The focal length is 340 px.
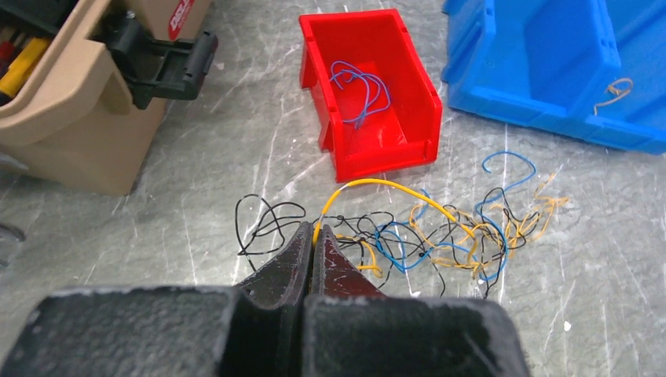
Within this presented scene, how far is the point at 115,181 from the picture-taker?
305 millimetres

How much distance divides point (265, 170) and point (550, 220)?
0.352m

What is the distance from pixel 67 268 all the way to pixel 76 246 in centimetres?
2.1

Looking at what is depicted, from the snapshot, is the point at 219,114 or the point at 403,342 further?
the point at 219,114

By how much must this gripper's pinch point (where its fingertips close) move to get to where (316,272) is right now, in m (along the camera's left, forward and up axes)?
(-0.002, -0.058, -0.005)

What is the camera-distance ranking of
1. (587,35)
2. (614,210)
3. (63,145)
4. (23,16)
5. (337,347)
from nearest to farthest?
1. (337,347)
2. (63,145)
3. (23,16)
4. (587,35)
5. (614,210)

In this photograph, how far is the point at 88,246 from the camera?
0.319 m

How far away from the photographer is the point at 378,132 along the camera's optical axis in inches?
16.44

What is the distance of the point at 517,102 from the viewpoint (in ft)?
1.329

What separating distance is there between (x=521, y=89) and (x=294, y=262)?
1.671 feet

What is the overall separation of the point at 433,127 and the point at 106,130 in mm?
301

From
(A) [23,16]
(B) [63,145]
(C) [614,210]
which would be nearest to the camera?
(B) [63,145]

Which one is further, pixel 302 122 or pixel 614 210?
pixel 614 210

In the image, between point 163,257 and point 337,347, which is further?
point 163,257

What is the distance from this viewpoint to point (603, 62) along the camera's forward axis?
0.370 m

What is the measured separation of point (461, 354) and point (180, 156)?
383mm

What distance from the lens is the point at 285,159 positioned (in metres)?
0.387

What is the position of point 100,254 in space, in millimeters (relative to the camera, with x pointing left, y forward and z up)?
(219, 319, -61)

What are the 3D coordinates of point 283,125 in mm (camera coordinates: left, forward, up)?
(57, 402, 78)

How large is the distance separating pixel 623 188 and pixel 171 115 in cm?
58.8

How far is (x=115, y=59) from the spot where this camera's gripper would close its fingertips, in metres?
0.195

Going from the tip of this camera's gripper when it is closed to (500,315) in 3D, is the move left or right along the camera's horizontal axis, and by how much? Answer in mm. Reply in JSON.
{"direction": "right", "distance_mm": 23}

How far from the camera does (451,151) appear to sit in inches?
16.88

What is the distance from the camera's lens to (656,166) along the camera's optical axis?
0.478 metres

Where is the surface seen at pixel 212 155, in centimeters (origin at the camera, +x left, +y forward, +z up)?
(13.2, 37.3, 3.9)

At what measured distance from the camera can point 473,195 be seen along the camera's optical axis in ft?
1.349

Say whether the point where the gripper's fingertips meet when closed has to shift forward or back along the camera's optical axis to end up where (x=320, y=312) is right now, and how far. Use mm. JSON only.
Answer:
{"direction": "back", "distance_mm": 116}
